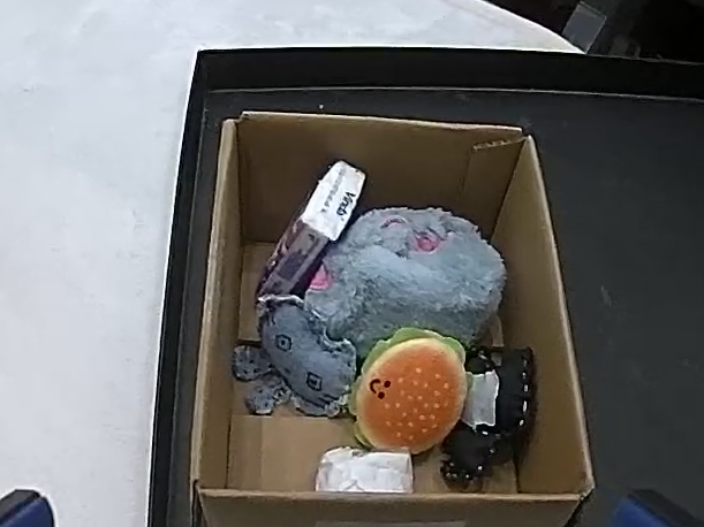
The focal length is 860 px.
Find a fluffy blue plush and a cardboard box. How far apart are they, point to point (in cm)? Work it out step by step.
Fluffy blue plush: pixel (407, 266), depth ≈ 39.4 cm
Cardboard box: pixel (254, 463), depth ≈ 40.0 cm
Difference in the image plane ≈ 11.7 cm
Depth difference = 40.0 − 39.4 = 0.6 cm
Total distance = √(difference in the image plane² + depth difference²) = √(11.7² + 0.6²) = 11.7 cm
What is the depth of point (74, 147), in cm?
53.3
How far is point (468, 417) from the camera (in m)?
0.395
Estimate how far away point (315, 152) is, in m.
0.426
